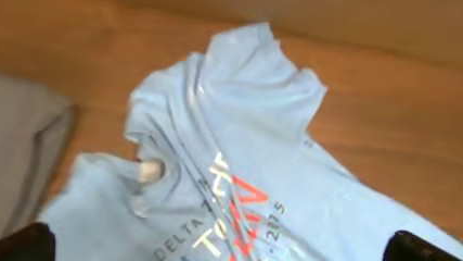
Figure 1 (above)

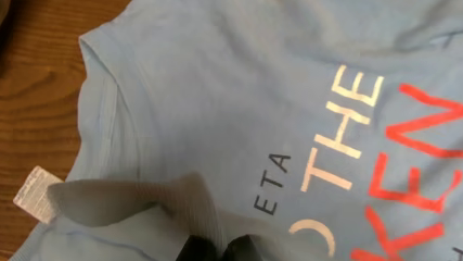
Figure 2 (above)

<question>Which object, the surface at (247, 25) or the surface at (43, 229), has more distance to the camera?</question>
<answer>surface at (247, 25)</answer>
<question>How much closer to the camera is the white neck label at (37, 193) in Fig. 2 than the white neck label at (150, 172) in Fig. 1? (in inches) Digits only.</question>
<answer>8.9</answer>
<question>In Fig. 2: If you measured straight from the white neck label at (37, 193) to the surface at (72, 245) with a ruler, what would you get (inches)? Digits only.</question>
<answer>1.7</answer>
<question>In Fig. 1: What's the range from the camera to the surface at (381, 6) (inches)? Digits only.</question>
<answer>17.3</answer>
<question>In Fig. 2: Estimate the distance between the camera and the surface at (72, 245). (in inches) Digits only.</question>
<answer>8.4</answer>
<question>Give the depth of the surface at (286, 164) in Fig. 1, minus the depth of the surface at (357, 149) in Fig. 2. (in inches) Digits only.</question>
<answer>9.7</answer>
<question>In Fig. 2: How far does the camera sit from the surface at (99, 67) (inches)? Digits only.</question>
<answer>9.3</answer>
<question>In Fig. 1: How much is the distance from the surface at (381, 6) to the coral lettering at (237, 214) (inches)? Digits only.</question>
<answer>12.6</answer>
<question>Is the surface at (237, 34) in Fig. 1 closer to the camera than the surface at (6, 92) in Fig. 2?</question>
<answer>No.</answer>
